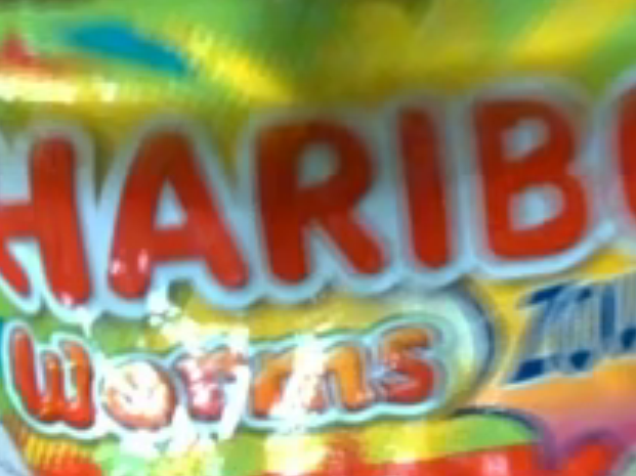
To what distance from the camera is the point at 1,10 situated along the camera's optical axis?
0.410 feet

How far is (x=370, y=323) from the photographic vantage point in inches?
5.48

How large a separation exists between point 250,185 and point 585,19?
48mm

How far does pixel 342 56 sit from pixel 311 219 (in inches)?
0.85

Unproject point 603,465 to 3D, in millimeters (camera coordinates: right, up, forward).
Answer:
(44, -35, 146)

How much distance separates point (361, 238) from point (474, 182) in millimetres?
17

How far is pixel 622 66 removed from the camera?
129 mm

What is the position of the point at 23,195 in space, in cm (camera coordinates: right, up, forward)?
(-3.8, 0.5, 14.0)

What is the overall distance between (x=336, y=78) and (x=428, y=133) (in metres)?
0.01

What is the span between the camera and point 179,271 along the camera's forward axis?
13.9 centimetres

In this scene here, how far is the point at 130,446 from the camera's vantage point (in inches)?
5.93

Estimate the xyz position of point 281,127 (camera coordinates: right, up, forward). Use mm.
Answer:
(-4, 14, 135)

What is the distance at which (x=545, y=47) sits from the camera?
0.425ft

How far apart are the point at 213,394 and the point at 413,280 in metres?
0.03

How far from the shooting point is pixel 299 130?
0.14 m

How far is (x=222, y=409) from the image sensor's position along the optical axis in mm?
146

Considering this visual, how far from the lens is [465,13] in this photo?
128 millimetres

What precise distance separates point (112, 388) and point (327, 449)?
1.27 inches
